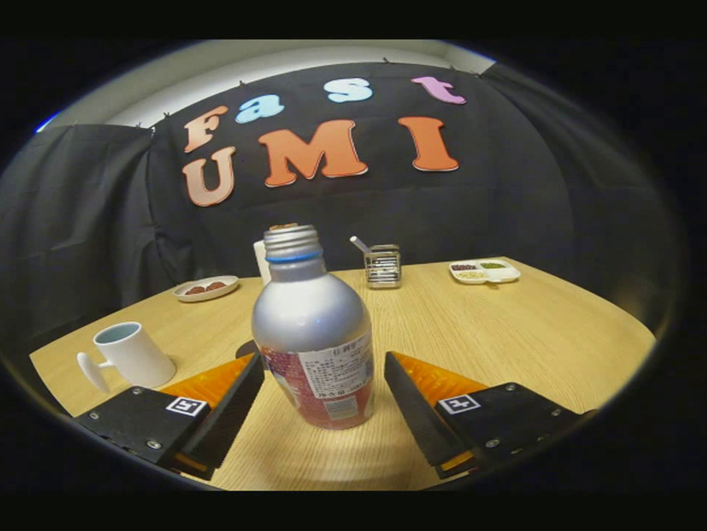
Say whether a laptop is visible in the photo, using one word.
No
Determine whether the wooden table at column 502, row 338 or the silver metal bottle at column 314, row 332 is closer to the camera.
Pretty sure it's the silver metal bottle.
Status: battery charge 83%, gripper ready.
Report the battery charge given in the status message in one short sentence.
The battery charge is 83%.
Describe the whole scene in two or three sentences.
A fisheye view shows a light wooden table with a silver bottle between two black-and-orange gripper fingers. Around it are a white mug, a dish of brown items, a wire holder and a divided white tray of food. Behind the table, a black curtain carries colourful letters reading "Fast UMI".
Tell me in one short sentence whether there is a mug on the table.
Yes, there is a white mug on the table.
